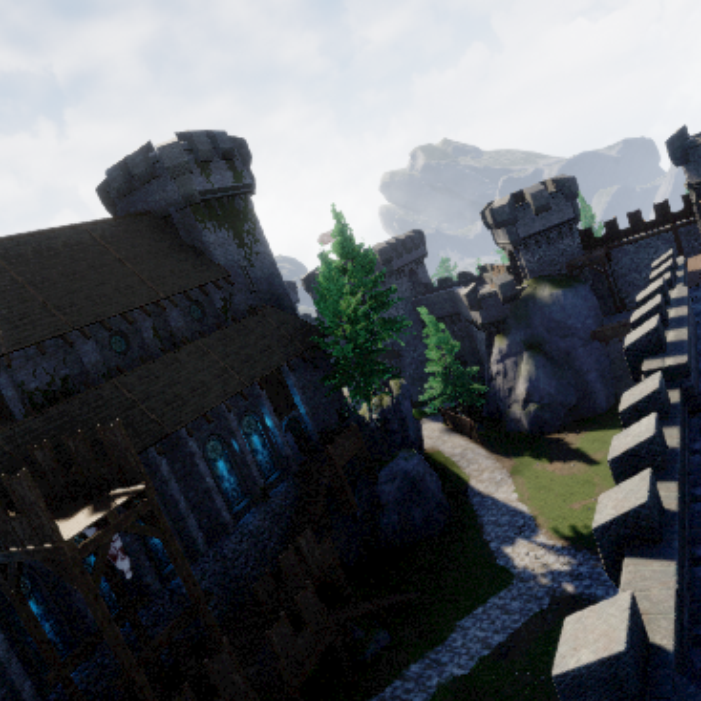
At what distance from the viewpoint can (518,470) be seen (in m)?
42.0

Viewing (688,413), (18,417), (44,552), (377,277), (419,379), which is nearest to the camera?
(44,552)

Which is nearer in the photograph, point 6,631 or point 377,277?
point 6,631

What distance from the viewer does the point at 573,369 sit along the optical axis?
47190 millimetres

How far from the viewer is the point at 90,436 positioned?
85.4 ft

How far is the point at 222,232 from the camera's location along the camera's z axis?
1578 inches

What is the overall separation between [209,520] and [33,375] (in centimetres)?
1033

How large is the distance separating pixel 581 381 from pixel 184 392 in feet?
101

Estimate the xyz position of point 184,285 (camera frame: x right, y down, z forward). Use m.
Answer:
(-9.53, -3.65, 35.68)

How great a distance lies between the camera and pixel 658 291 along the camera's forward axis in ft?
82.2

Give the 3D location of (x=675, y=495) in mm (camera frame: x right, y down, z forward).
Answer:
(7166, 3223, 13159)

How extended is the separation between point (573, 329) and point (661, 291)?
23.0 metres

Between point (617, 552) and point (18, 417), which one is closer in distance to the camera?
point (617, 552)

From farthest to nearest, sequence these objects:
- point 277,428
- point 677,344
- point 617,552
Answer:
point 277,428, point 677,344, point 617,552

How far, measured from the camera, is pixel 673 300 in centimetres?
2549

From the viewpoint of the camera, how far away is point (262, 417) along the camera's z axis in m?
34.4

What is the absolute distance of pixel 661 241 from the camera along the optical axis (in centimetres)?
4909

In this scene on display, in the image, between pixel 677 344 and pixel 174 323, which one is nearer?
pixel 677 344

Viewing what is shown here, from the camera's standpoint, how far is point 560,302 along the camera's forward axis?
48.1m

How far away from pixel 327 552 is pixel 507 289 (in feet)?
96.1

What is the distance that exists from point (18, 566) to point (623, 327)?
138 feet

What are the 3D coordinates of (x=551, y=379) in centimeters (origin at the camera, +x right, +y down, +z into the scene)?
(1565, 233, 4714)

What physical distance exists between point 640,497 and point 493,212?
43170 millimetres
